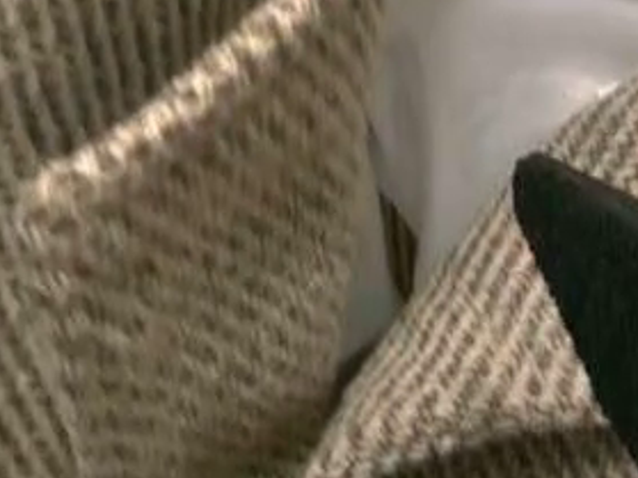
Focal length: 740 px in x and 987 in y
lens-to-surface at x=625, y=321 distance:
4.4 in
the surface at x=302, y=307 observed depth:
6.3 in
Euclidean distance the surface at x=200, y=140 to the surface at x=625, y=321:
2.6 in
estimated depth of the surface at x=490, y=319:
6.6 in
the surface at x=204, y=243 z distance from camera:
5.4 in
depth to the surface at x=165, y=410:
5.6 in
